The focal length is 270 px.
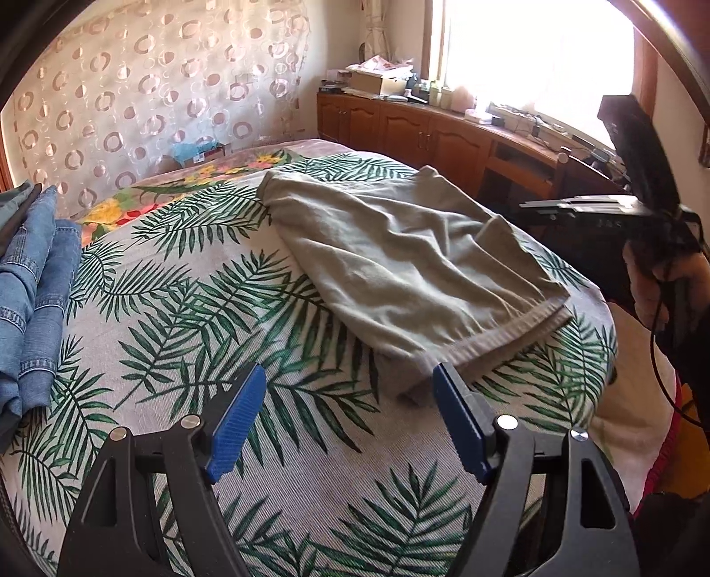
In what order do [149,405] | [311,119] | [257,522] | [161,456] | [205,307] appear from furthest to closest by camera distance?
[311,119], [205,307], [149,405], [257,522], [161,456]

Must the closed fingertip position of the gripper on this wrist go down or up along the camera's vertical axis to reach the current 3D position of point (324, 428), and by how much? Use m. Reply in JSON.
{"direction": "down", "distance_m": 0.033}

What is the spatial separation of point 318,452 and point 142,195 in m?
1.283

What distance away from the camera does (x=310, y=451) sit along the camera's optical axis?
4.89 inches

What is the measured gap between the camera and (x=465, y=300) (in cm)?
17.8

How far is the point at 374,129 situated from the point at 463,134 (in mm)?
656

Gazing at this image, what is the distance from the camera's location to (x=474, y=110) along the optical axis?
1055mm

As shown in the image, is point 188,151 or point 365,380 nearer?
point 365,380

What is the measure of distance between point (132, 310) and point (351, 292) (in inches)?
7.22

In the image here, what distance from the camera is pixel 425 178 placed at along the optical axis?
1.018 ft

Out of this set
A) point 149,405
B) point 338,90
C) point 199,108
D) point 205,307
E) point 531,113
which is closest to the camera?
point 149,405

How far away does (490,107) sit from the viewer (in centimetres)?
114.0

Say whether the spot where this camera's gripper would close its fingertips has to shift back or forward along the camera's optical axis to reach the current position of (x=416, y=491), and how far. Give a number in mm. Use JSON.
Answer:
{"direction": "back", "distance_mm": 20}

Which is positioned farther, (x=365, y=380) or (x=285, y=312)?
(x=285, y=312)

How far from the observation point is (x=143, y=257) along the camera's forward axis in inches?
8.89

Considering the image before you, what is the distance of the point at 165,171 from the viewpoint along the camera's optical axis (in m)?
1.446

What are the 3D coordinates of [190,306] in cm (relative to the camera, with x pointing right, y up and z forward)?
(-12.1, -0.5, 18.6)

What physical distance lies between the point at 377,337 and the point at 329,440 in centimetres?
6.1

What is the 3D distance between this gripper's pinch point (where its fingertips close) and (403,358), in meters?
0.029

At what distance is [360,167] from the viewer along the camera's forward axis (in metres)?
0.379

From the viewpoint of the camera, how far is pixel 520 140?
93.4cm

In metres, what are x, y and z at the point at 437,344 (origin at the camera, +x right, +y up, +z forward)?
(0.049, -0.025, 0.146)

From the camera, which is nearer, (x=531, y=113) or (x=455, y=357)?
(x=455, y=357)

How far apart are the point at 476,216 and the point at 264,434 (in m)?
0.272

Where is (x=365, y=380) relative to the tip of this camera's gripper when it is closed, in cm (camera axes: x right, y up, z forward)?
(1.0, -1.2, 2.4)

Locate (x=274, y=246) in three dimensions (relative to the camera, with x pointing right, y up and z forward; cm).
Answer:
(-6.7, 4.7, 23.7)

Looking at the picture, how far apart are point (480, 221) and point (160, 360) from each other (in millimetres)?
309
